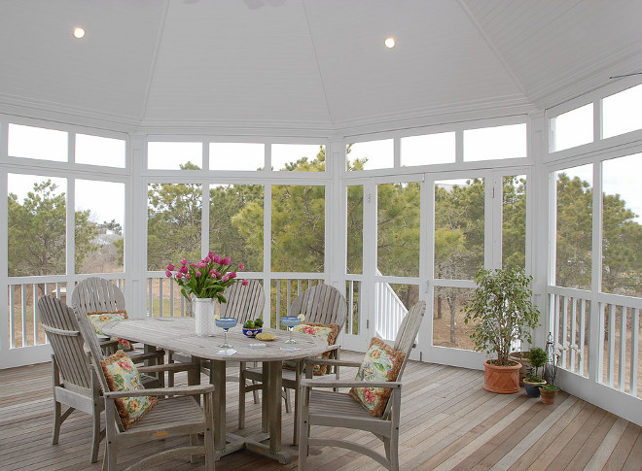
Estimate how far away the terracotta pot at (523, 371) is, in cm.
514.8
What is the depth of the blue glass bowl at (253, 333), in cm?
358.0
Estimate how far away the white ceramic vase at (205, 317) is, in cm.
366.2
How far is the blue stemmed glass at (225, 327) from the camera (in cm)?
328.3
